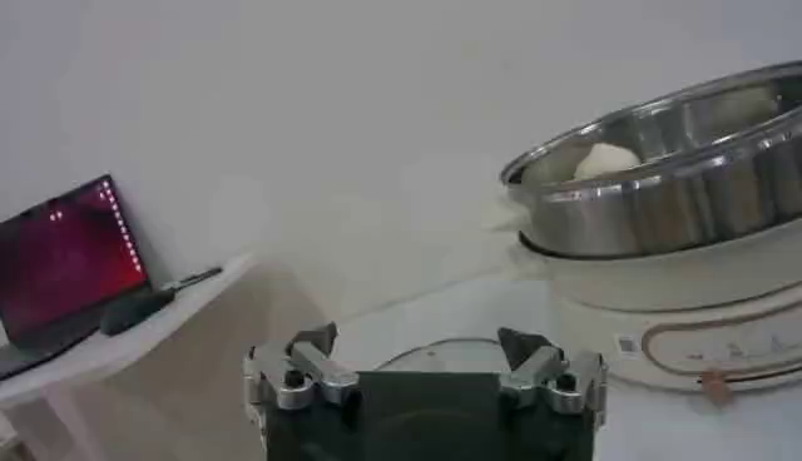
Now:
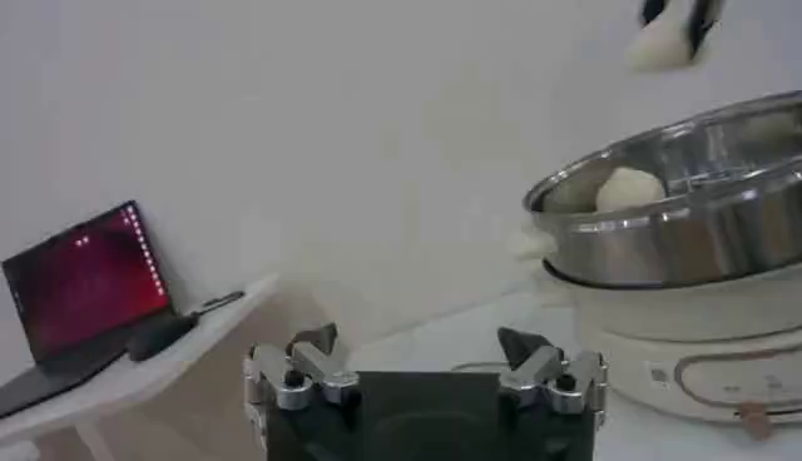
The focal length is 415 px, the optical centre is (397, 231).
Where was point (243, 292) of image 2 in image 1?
[221, 268]
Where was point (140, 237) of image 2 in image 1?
[117, 212]
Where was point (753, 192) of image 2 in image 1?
[723, 158]
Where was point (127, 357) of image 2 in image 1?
[101, 331]
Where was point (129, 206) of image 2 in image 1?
[105, 180]
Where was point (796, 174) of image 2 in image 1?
[764, 141]
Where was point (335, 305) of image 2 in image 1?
[316, 282]
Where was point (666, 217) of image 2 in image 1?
[638, 185]
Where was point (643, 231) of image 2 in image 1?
[616, 199]
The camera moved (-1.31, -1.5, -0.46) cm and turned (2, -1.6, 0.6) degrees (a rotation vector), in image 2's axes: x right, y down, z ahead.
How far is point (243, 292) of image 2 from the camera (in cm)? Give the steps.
Same point in image 1: (221, 268)
Lens distortion: small
Without the rotation = (221, 268) rotated by (-2, 1.6, -0.6) degrees = (234, 284)
Shift in x = 234 - 243 = -9 px, too small to triangulate
Depth by eye ~ 75.0 cm
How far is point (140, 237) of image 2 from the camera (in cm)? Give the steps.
Same point in image 1: (117, 212)
Lens distortion: small
Without the rotation = (117, 212) rotated by (-2, 1.6, -0.6) degrees = (134, 230)
Shift in y = 230 - 237 = -7 px, too small to triangulate
Depth by eye ~ 84.1 cm
